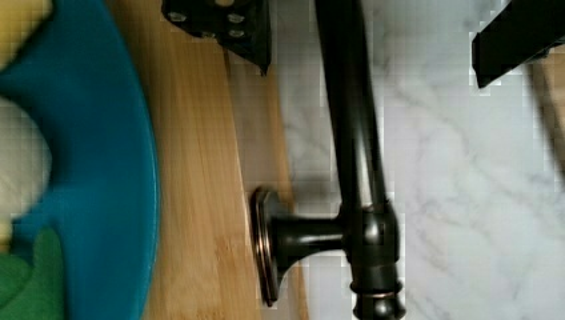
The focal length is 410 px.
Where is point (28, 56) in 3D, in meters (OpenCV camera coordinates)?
(-0.096, -0.037, 0.152)

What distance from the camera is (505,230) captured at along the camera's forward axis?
0.875ft

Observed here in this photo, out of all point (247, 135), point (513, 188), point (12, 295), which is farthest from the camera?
point (513, 188)

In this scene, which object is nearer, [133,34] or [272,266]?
[133,34]

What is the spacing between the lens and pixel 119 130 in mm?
140

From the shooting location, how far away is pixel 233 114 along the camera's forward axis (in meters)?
0.15

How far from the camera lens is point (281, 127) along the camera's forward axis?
0.902ft

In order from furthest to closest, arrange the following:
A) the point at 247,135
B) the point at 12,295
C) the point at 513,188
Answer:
the point at 513,188 > the point at 247,135 > the point at 12,295

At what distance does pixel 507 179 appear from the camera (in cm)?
26.5

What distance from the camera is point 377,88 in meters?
0.27

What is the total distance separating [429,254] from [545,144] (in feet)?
0.33

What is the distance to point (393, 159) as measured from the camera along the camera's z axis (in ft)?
0.90

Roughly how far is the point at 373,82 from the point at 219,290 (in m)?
0.17

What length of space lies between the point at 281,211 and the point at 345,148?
0.143 feet

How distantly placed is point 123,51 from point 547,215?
10.38 inches

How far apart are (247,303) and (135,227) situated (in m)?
0.05

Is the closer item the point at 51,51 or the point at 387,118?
the point at 51,51

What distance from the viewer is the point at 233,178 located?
15.3 centimetres

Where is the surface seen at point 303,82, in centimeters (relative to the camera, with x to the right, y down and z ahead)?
(1.0, -5.0, 27.8)

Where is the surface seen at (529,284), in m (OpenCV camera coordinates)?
(0.156, 0.084, 0.267)

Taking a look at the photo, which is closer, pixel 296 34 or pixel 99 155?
pixel 99 155

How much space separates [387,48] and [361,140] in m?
0.11

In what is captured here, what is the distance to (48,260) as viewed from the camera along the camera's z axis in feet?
0.49
